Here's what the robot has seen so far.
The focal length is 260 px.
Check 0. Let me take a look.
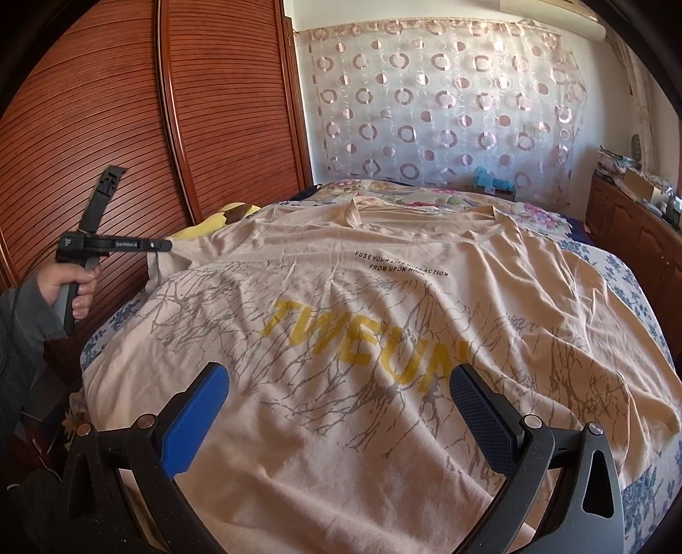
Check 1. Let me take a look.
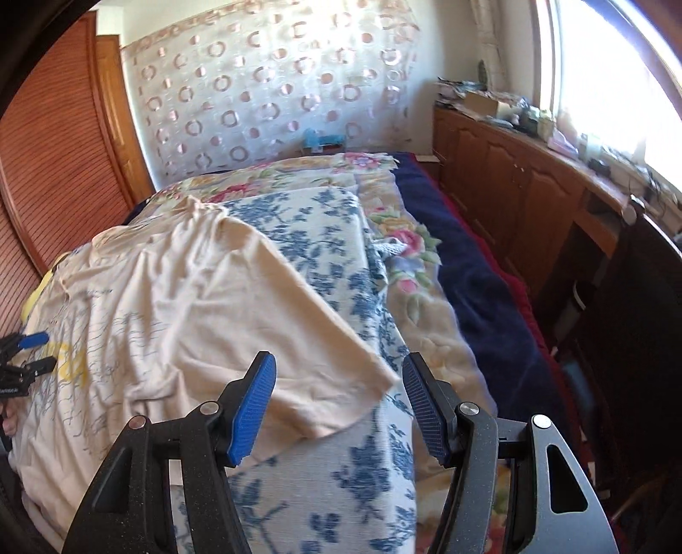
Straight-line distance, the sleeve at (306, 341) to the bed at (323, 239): 5 inches.
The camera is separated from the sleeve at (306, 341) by 7 inches.
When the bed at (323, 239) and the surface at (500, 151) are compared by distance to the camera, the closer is the bed at (323, 239).
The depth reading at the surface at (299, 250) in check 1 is 10 inches.
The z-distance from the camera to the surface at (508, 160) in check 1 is 38 inches.
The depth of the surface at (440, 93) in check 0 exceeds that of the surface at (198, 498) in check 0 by 51 inches.
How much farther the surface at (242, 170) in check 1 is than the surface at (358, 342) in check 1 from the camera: 42 inches.
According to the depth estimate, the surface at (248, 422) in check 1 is 3 inches from the camera.
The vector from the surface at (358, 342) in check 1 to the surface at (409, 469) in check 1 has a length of 4 inches.
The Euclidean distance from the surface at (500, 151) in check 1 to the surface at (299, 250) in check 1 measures 51 inches.
